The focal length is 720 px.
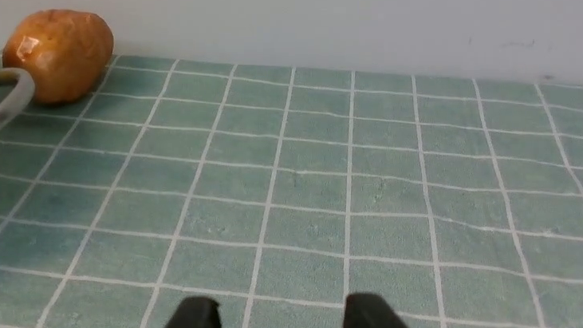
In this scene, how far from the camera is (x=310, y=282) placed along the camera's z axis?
1.146 ft

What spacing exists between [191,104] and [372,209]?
0.162 metres

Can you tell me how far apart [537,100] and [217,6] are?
0.240m

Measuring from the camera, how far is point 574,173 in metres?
0.446

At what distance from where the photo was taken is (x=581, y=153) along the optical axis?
466 mm

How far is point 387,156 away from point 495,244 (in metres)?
0.096

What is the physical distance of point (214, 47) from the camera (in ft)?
1.818

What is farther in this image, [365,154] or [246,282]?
[365,154]

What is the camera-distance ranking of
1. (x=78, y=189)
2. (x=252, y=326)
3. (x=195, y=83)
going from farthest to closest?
(x=195, y=83) → (x=78, y=189) → (x=252, y=326)

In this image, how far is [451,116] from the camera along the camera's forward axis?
499 mm

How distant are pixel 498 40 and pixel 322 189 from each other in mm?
204

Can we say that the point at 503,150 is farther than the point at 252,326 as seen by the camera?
Yes

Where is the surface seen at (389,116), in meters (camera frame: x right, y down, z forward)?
(0.066, -0.032, 0.495)

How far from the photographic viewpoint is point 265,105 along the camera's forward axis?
50.3 centimetres

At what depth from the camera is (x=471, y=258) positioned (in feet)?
1.225

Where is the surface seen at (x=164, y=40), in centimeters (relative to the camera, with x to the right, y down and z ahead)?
(-9.8, -9.6, 55.4)

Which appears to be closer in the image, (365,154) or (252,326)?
(252,326)

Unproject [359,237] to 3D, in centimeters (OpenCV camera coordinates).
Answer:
(3.5, 3.8, 38.2)

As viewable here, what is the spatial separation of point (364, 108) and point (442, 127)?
2.14 inches

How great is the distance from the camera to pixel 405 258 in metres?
0.370

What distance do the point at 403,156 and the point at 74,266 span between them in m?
0.212

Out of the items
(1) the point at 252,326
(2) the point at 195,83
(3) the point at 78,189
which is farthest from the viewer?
(2) the point at 195,83

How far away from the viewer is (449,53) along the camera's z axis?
1.779 feet
